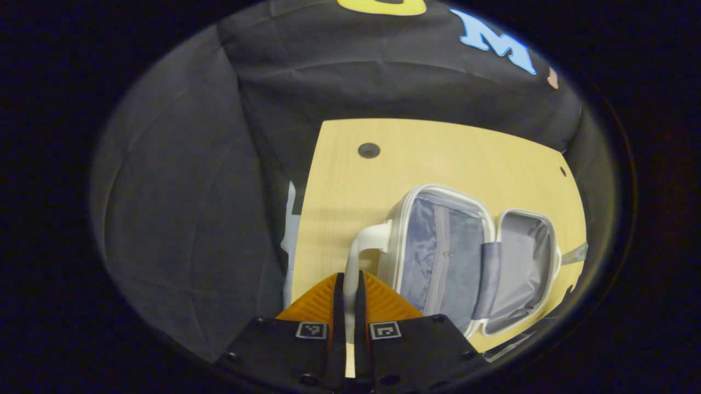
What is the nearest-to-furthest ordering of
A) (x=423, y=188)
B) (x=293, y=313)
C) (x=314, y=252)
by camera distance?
(x=293, y=313)
(x=423, y=188)
(x=314, y=252)

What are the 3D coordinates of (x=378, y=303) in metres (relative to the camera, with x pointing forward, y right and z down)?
(0.088, 0.017, 0.070)

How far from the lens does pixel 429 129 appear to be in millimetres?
463

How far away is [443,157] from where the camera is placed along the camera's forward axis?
1.361 ft

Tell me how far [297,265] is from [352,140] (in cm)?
40.1

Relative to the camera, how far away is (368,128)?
49.4 centimetres

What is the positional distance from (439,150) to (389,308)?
47.3cm

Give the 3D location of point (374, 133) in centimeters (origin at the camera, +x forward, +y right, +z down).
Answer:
(48.3, 7.2, -23.2)

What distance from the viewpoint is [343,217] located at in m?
0.38

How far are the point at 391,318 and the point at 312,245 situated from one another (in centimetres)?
30.9

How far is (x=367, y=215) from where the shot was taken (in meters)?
0.38

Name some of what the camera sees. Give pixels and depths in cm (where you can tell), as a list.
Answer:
- open suitcase (471, 257)
- pale wood-grain table (438, 153): 42.3 cm

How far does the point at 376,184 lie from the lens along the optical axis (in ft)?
1.34

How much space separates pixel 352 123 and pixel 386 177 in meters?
0.26

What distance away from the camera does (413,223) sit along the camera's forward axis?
0.757ft

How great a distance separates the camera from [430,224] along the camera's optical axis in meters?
0.24

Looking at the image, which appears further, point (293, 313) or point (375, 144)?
point (375, 144)

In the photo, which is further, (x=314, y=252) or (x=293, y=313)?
(x=314, y=252)
